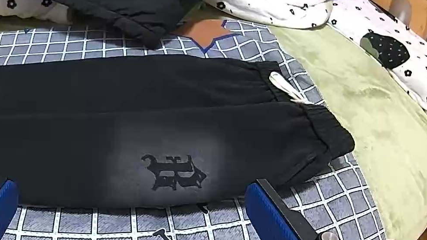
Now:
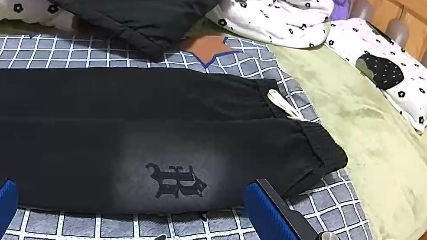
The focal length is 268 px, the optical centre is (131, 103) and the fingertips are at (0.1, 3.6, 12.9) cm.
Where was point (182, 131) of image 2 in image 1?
[180, 119]
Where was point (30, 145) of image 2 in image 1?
[24, 142]
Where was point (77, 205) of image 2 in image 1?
[72, 202]
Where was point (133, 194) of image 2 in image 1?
[129, 188]
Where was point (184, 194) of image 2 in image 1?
[182, 186]
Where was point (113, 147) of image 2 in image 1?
[108, 140]
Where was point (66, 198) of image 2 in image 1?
[61, 194]
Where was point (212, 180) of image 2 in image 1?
[211, 170]
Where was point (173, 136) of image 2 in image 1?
[170, 125]
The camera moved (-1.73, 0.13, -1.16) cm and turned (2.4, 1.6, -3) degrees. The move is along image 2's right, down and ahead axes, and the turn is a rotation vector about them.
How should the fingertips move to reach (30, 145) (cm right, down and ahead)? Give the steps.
Same point in image 1: (24, 142)
Lens distortion: small
Corrected for the turn = (24, 142) rotated by (-2.4, -1.6, 3) degrees = (12, 148)
Parallax in x = 12 - 30 = -18 px
Pixels from centre = 12 - 131 = -119 px
Depth = (focal length * move right - pixels from centre * move ahead) / parallax = (268 * (-1.73) - (-119) * (-1.16)) / (-18) = (-463.64 - 138.04) / (-18) = -601.68 / (-18) = 33.4 cm
Right of the camera: about -13.4 cm
Down from the camera: about 5.5 cm
Offset = (right, down, depth) - fingertips = (-13.4, 5.5, 33.4) - (0.1, 3.6, 12.9) = (-13.5, 1.9, 20.5) cm
Would closing now pinch that exact spot? no
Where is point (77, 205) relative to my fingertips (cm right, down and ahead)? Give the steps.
Same point in image 1: (72, 202)
Lens distortion: small
Corrected for the turn = (72, 202) rotated by (-2.4, -1.6, 3) degrees = (58, 212)
Parallax in x = 58 - 77 = -19 px
Pixels from centre = 58 - 131 = -73 px
Depth = (focal length * move right - pixels from centre * move ahead) / parallax = (268 * (-1.73) - (-73) * (-1.16)) / (-19) = (-463.64 - 84.68) / (-19) = -548.32 / (-19) = 28.9 cm
Right of the camera: about -6.3 cm
Down from the camera: about 11.8 cm
Offset = (right, down, depth) - fingertips = (-6.3, 11.8, 28.9) - (0.1, 3.6, 12.9) = (-6.4, 8.2, 16.0) cm
Would closing now pinch that exact spot? no
